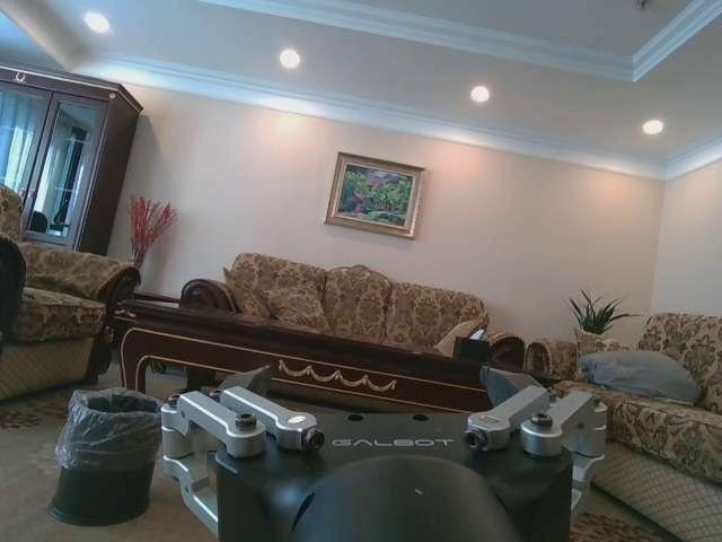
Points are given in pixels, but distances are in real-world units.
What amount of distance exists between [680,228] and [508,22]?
2290mm

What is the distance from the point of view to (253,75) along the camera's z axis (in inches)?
148.24

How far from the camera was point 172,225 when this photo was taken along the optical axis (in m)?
3.72

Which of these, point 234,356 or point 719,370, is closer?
point 234,356

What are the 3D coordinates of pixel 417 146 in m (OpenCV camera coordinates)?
(0.556, -1.128, 3.868)

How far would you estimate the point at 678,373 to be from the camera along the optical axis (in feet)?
6.84

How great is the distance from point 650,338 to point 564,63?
1.85 m

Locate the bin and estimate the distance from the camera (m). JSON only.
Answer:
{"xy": [105, 453], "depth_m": 1.024}

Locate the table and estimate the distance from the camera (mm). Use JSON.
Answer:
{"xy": [295, 356], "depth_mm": 1652}

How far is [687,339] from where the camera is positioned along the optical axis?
2.31 metres

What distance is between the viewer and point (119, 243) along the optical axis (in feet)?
12.11

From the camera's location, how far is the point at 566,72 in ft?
9.80

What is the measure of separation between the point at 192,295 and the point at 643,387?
8.239ft

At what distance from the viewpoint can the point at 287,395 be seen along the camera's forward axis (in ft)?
8.35

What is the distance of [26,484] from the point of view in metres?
1.16

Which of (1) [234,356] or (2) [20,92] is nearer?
(1) [234,356]

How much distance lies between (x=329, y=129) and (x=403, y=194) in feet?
2.84

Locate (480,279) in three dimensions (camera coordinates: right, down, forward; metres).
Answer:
(1.068, 0.042, 3.757)

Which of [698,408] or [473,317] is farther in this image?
[473,317]
